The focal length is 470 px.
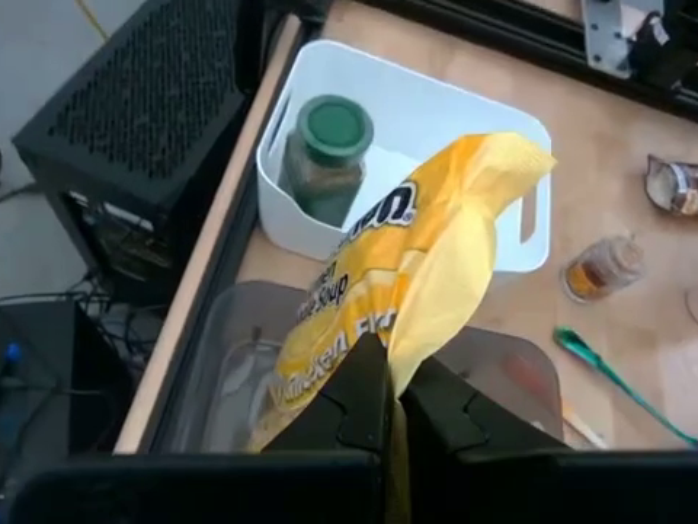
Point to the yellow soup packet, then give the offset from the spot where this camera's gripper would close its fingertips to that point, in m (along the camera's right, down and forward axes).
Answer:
(396, 277), offset (0.004, -0.017, -0.007)

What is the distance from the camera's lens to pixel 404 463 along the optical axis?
0.083 meters

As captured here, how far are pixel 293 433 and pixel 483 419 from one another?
26 millimetres

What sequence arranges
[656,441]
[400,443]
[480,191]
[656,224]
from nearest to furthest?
[400,443], [480,191], [656,441], [656,224]

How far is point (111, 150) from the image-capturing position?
65.9 cm

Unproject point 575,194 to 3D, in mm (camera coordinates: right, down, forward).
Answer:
(213, -64, 450)

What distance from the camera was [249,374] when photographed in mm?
304

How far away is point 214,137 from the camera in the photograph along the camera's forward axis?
0.708 metres

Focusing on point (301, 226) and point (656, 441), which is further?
point (656, 441)

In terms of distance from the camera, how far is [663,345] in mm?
399

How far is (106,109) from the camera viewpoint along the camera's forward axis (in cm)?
68.4

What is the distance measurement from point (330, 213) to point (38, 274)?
1.078 meters

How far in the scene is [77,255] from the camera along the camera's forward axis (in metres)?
1.137

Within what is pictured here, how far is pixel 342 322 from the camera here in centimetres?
11.5

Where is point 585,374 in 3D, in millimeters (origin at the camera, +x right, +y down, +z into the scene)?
(183, 88, 368)

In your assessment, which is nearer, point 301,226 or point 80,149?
point 301,226

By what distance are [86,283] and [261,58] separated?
849 millimetres

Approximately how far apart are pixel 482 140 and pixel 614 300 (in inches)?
14.23
